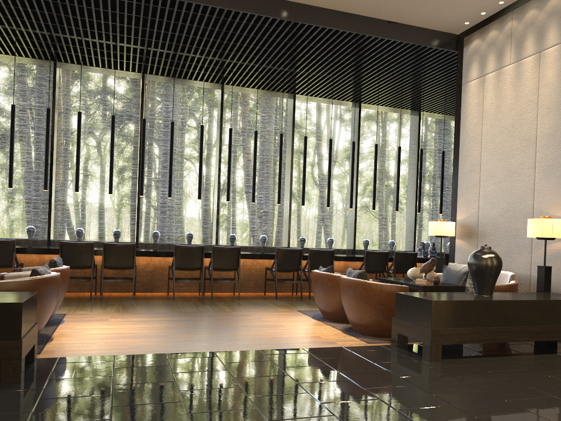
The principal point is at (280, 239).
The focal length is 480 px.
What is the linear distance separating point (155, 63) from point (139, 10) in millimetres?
1518

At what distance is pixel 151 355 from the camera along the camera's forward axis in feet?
12.9

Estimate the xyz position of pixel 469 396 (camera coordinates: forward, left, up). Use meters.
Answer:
(3.20, -1.25, -1.04)

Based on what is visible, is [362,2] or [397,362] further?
[362,2]

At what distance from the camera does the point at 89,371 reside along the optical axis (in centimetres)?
344

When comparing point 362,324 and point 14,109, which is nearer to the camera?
point 362,324

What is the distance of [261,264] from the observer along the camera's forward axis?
8560mm

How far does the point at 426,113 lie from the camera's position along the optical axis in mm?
10998

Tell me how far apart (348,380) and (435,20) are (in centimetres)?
566

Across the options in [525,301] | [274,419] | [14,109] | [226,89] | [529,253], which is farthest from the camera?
[226,89]

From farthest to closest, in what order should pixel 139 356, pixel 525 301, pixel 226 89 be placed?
pixel 226 89 → pixel 525 301 → pixel 139 356

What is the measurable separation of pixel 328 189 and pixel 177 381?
6183 mm

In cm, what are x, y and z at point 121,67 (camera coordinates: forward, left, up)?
(888, 291, 314)

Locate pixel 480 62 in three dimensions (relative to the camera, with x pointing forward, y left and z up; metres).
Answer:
(6.92, -2.86, 2.52)

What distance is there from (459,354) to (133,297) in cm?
462

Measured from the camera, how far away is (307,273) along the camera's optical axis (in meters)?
8.83

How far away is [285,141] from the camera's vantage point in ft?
32.7

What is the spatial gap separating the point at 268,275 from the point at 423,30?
15.1ft

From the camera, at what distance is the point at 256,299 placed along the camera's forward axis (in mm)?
7717

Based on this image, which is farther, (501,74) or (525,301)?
(501,74)

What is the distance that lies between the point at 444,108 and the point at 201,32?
5716 millimetres

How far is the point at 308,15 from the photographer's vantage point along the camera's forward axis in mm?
6615

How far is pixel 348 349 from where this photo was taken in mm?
4427
